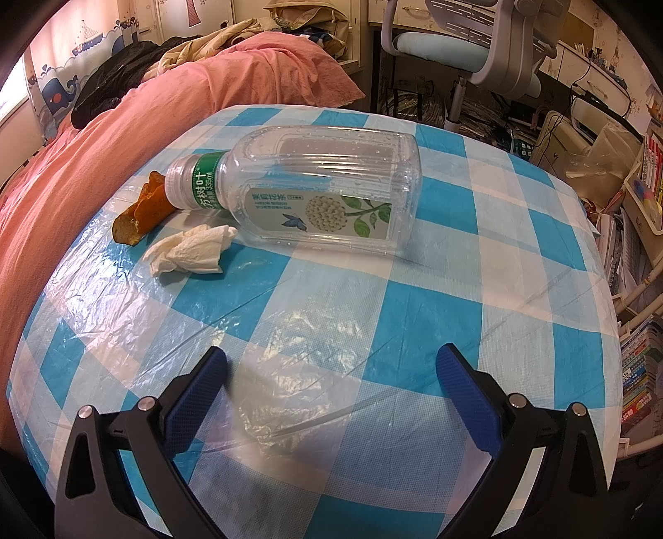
Operator: How far off is the surface at x=222, y=107 from whoever took this picture? (Unit: centimetres)
Robot: 30.5 cm
Operator: Say whether the surface at x=248, y=249 sits closer to the lens than the surface at x=256, y=345 does. (Y/N)
Robot: N
Operator: Measure how far the surface at x=154, y=298 and the surface at x=222, y=107 are from each other. (Unit: centimetres)
Robot: 33.6 cm
Operator: Estimate how far from the lens the surface at x=262, y=285 is. (Unit: centimetres)
Robot: 13.1 cm
Operator: How far is the surface at x=154, y=298 from where the picture was taken? (Unit: centimetres)
Robot: 12.6 cm
Operator: How far does the surface at x=256, y=345 sit from the surface at x=420, y=244? (Unit: centimetres)
Robot: 10.6 cm
Operator: Please report the distance between the lens and the surface at x=143, y=261. (Unit: centimetres)
Robot: 14.2 cm
